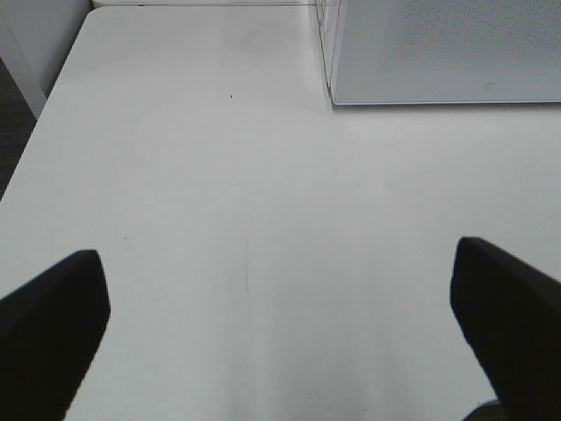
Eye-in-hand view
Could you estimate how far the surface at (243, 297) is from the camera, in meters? around 0.381 meters
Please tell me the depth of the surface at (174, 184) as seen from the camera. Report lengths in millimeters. around 457 millimeters
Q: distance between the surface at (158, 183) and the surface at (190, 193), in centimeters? around 3.8 centimeters
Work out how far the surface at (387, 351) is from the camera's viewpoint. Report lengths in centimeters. around 35.5 centimeters
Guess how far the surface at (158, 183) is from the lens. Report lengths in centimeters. around 45.7 centimeters
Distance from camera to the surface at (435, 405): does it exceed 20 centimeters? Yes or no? yes
